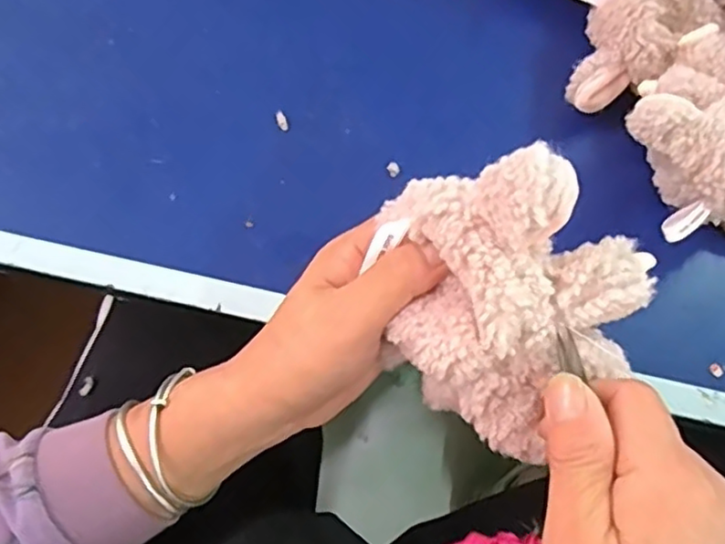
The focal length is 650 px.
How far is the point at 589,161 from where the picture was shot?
0.438 m

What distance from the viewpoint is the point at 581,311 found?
258 mm

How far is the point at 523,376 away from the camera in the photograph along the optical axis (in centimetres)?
26.5

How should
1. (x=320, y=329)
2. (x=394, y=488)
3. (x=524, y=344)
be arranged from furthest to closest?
1. (x=394, y=488)
2. (x=320, y=329)
3. (x=524, y=344)

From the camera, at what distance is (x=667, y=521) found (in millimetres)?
212

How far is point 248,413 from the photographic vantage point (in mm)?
304

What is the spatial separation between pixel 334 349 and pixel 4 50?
0.343 m

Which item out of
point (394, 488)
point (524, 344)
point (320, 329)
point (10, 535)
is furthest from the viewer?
point (394, 488)

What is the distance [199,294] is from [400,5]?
0.865ft

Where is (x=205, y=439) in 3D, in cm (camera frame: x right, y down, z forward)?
(-7.4, 7.9, 30.9)

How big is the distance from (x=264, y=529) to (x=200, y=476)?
0.063 meters

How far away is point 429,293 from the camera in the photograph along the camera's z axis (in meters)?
0.284

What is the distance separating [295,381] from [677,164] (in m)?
0.242

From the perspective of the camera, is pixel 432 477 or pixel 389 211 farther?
pixel 432 477

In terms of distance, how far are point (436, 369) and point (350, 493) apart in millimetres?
677

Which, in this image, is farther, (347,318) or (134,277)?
(134,277)

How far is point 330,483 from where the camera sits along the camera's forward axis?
887 mm

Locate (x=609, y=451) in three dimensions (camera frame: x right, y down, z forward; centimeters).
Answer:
(8.7, 6.3, 23.0)

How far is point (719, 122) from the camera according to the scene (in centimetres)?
35.5

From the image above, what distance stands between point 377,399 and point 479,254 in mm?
664

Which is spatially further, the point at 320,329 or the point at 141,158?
the point at 141,158

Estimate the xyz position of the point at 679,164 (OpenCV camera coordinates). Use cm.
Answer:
(17.6, -5.9, 36.2)

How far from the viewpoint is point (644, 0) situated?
1.312 ft
